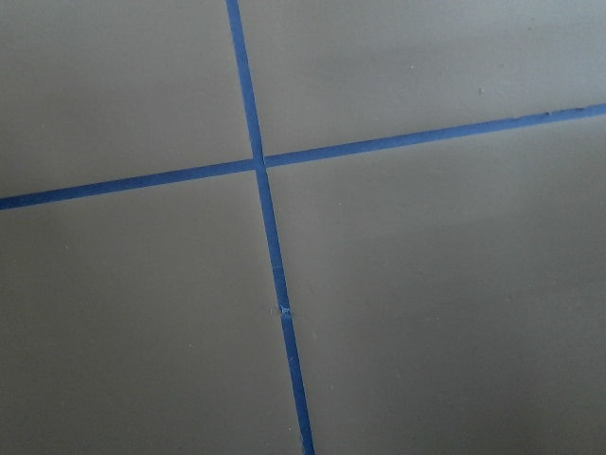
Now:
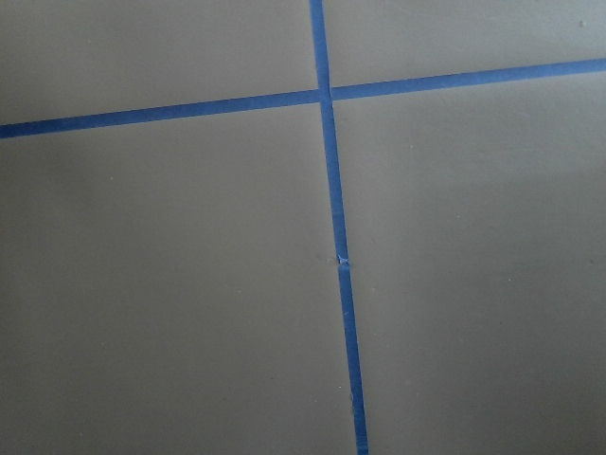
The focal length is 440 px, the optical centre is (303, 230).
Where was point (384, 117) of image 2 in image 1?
[314, 179]
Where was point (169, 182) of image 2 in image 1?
[121, 248]
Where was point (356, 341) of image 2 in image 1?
[302, 384]
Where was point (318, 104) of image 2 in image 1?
[254, 171]
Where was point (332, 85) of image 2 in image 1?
[265, 154]
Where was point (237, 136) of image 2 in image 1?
[181, 203]
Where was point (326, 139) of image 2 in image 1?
[262, 202]
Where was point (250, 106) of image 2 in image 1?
[192, 176]
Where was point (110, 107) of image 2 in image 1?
[63, 183]
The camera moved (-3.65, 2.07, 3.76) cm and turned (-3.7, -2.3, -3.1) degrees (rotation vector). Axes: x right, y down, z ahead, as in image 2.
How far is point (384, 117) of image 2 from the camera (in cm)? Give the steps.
In image 1: (314, 179)
Lens distortion: small
Corrected for the turn = (314, 179) rotated by (3.7, 2.3, 3.1) degrees = (335, 151)
Disparity in x = 335 - 384 = -49 px
Pixels from centre = 335 - 303 = 32 px
Depth = (focal length × move right - pixels from centre × move ahead) / disparity = (440 × (-3.65) - 32 × 3.76) / (-49) = (-1606 - 120.32) / (-49) = -1726.32 / (-49) = 35.2 cm
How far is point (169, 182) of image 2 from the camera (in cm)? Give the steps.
In image 1: (121, 248)
Lens distortion: small
Corrected for the turn = (121, 248) rotated by (3.7, 2.3, 3.1) degrees = (141, 210)
Disparity in x = 141 - 169 = -28 px
Pixels from centre = 141 - 303 = -162 px
Depth = (focal length × move right - pixels from centre × move ahead) / disparity = (440 × (-3.65) - (-162) × 3.76) / (-28) = (-1606 - (-609.12)) / (-28) = -996.88 / (-28) = 35.6 cm
